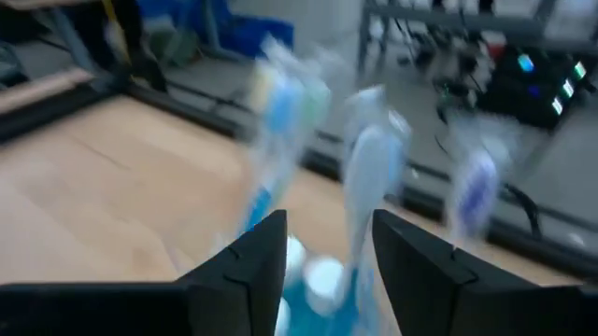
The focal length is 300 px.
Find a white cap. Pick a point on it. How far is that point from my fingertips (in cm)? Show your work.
Where the fingertips would meet: at (329, 220), depth ≈ 10.9 cm
White cap: at (324, 270), depth ≈ 16.1 cm
Forward = object depth - fingertip depth = 16.1 - 10.9 = 5.2 cm
Right of the fingertips ≈ 0.2 cm
Down from the fingertips ≈ 3.5 cm
Total distance = √(forward² + right² + down²) = √(5.2² + 0.2² + 3.5²) = 6.3 cm
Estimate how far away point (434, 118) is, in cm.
207.3
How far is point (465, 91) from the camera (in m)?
2.26
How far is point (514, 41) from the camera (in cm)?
185.4
